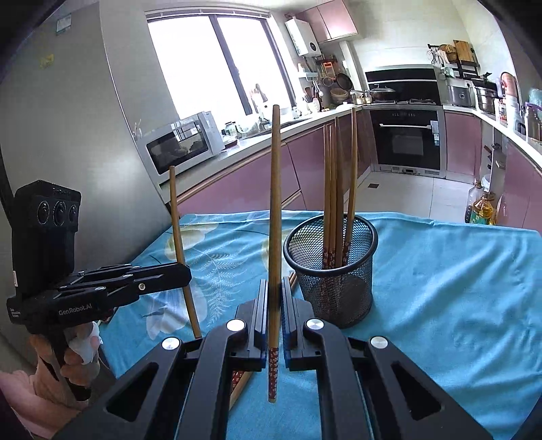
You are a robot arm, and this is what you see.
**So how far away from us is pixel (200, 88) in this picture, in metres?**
It's 1.289 metres away.

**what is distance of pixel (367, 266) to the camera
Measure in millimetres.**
Looks like 170 millimetres.

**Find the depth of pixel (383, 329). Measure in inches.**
7.2 inches, roughly.

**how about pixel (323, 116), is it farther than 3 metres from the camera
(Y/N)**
N

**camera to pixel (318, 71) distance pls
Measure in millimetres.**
About 1956 millimetres.

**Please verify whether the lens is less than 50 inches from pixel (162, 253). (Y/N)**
Y

